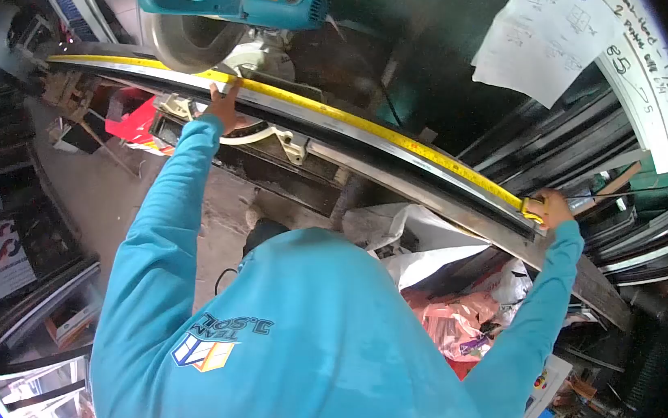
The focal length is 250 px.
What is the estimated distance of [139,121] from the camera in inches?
29.53

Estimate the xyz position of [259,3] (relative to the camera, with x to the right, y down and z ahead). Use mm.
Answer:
(-101, -295, 254)

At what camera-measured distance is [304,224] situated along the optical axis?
4.797 feet

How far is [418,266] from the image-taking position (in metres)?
0.74

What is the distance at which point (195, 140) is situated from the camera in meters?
0.36

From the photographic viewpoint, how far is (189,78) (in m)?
0.48

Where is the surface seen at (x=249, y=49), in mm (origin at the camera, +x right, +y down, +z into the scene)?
(-227, -438, 551)

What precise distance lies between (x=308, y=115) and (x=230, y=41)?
23.2cm

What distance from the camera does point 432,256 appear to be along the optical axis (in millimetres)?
712

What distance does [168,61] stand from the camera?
29.5cm

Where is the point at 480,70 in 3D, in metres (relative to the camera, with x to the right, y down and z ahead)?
(0.193, -0.175, 0.243)

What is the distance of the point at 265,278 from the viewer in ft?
1.04

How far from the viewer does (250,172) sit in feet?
2.15
